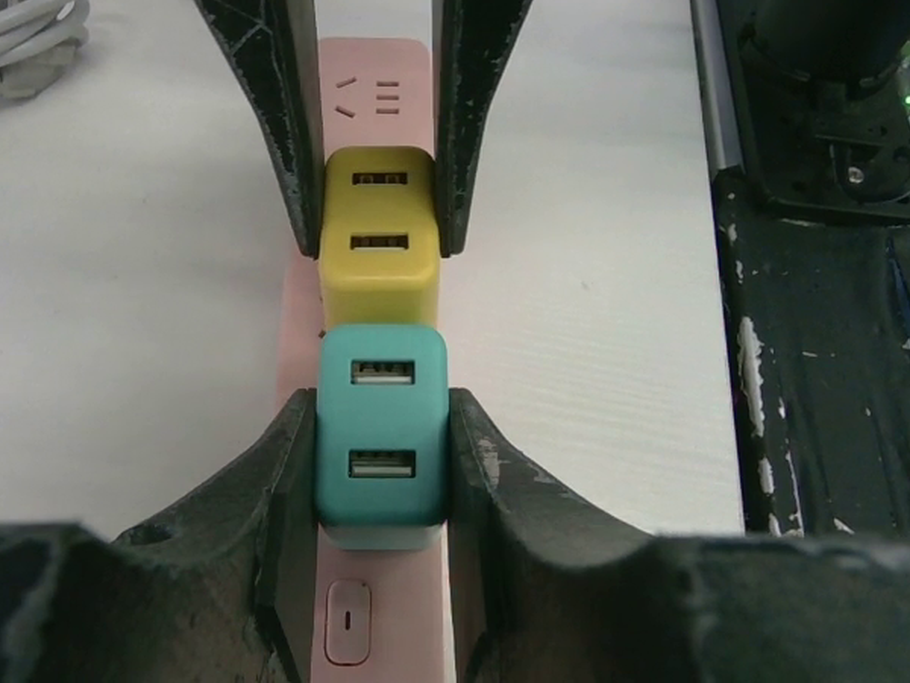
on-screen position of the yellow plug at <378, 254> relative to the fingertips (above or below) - Above.
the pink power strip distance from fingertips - 2.0 inches.
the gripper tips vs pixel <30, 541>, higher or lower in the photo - Higher.
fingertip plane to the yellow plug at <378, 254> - 0.7 inches.
